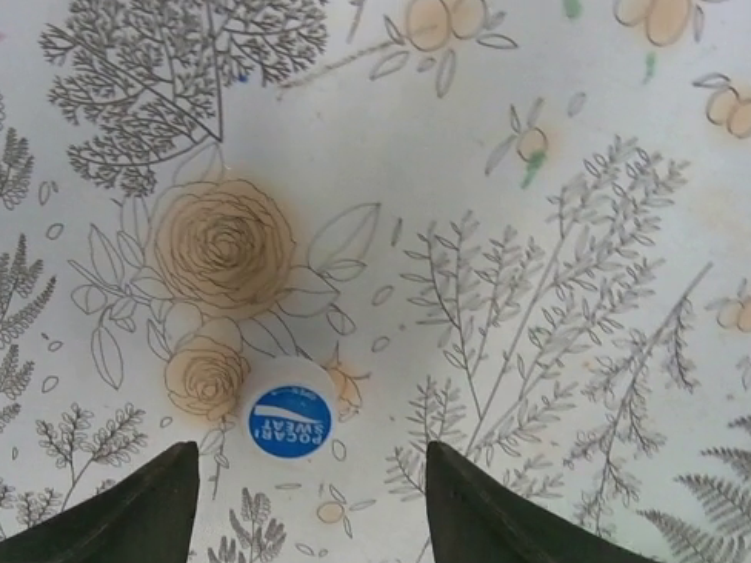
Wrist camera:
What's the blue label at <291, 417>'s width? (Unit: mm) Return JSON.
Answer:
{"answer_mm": 24}
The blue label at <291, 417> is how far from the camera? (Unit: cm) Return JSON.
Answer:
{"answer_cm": 17.8}
